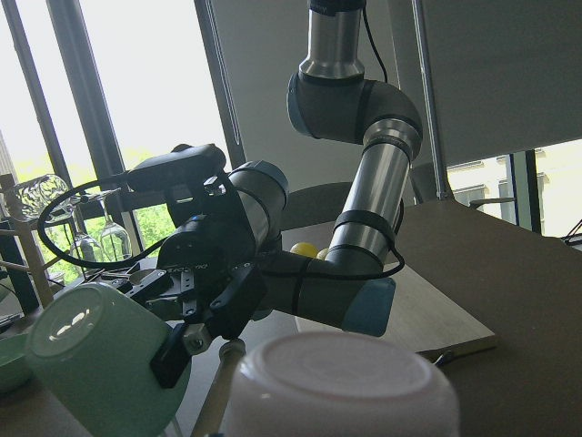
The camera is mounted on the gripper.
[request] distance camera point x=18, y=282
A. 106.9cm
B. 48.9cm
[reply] A
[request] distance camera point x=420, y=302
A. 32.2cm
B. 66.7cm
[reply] B
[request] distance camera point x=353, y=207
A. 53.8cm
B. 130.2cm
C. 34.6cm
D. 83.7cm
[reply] A
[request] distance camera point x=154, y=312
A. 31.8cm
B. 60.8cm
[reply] A
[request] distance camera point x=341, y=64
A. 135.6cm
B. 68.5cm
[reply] B
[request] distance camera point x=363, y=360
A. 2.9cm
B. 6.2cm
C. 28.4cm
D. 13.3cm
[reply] D
